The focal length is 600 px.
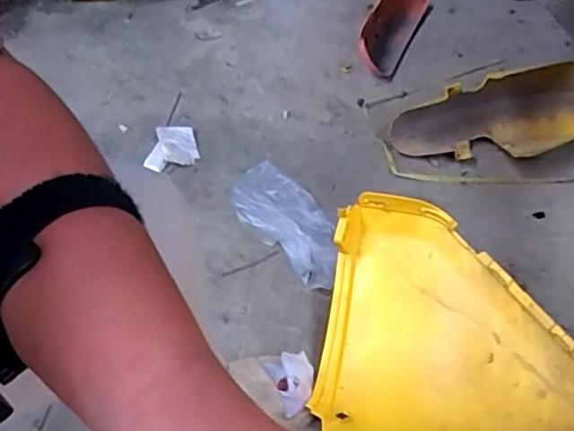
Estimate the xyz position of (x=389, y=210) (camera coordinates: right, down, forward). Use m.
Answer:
(0.148, -0.006, 0.858)

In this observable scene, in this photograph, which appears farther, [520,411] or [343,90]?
[343,90]

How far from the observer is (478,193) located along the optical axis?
105.9 centimetres

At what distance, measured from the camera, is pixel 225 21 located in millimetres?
1345

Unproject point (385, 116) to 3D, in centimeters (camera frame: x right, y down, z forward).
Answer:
(19.2, -18.8, 117.7)

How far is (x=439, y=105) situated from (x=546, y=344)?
1.756 feet

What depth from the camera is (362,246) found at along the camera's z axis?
0.865 meters

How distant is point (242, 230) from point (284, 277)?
0.407 ft

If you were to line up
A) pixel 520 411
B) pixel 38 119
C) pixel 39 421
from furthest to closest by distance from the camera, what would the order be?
pixel 39 421 > pixel 520 411 > pixel 38 119

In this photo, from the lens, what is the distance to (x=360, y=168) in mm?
1108

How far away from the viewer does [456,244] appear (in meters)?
0.822

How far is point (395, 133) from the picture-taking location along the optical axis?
113.1cm

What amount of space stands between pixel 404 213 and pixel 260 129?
0.421 m

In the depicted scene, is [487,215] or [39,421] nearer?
[39,421]

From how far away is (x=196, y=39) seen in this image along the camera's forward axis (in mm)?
1319

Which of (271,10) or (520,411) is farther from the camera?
(271,10)

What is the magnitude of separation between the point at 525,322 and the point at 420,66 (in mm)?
699

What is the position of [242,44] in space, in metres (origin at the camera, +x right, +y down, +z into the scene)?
(-0.088, -0.351, 1.303)

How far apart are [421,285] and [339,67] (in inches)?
23.88

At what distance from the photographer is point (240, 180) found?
3.492 feet

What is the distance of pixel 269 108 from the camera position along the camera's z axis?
1.205m

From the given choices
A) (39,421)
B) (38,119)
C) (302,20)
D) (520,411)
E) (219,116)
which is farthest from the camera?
(302,20)

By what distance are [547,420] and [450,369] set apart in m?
0.132
